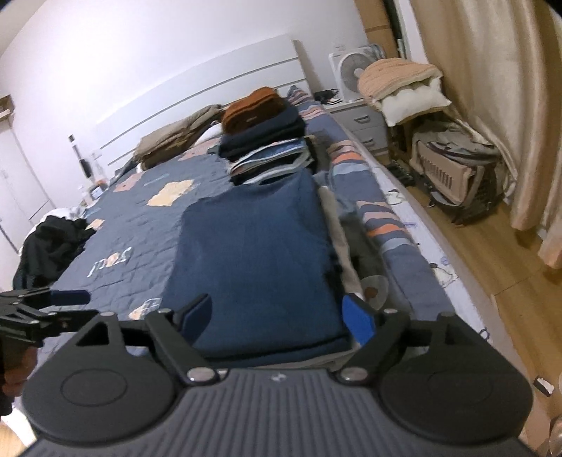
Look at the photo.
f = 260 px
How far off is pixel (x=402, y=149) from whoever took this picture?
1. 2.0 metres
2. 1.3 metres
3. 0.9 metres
2
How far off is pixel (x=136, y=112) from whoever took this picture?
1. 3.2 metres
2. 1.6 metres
2
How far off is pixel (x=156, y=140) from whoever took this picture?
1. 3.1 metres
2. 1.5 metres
2
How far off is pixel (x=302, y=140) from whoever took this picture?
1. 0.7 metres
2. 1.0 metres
1
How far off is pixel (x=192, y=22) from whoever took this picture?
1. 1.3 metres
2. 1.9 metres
1
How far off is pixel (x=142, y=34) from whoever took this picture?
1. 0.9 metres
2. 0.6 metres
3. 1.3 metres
3
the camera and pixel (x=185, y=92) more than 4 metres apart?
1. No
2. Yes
1
